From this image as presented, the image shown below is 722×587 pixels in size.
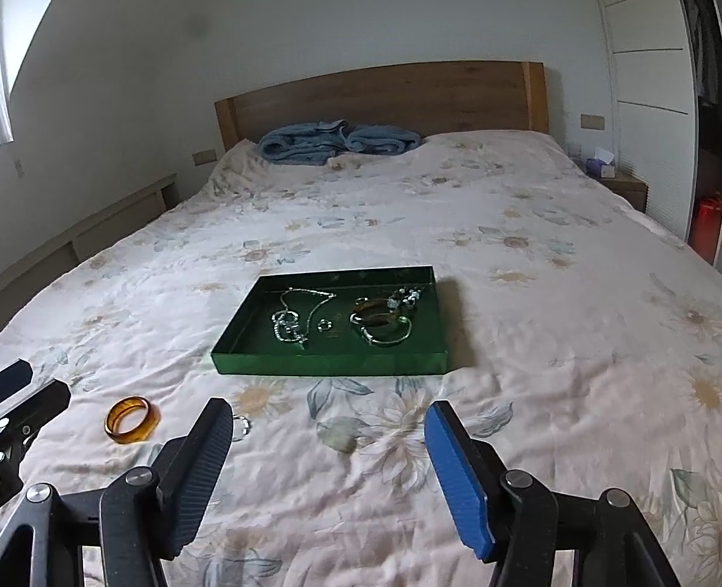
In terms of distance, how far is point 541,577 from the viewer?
46mm

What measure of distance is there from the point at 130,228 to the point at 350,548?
2.078 metres

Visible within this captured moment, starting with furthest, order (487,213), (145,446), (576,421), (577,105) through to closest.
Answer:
1. (577,105)
2. (487,213)
3. (145,446)
4. (576,421)

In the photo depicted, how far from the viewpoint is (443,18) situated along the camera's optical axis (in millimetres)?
1515

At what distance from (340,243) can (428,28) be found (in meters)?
1.569

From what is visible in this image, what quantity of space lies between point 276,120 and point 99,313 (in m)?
1.581

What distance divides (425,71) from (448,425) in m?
1.976

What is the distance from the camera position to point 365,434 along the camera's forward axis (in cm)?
35.0

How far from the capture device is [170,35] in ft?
5.465

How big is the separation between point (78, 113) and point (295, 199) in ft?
4.387

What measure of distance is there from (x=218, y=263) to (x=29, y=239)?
1.144 metres

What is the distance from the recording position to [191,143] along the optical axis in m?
2.020

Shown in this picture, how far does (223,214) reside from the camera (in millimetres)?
1210

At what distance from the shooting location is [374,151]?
5.184 feet

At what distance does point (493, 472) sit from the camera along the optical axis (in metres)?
0.081

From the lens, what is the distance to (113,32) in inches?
53.82

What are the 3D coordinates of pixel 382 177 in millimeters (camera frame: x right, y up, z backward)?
(89, 445, -1354)

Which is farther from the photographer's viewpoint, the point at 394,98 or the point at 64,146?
the point at 394,98

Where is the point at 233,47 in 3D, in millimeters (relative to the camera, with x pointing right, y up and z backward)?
(-709, 1460, -1703)

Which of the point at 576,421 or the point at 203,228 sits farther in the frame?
the point at 203,228

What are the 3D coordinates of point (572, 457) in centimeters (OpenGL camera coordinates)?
(20.6, -15.2, -28.2)

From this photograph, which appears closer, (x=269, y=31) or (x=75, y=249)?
(x=75, y=249)

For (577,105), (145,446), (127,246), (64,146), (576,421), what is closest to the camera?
(576,421)
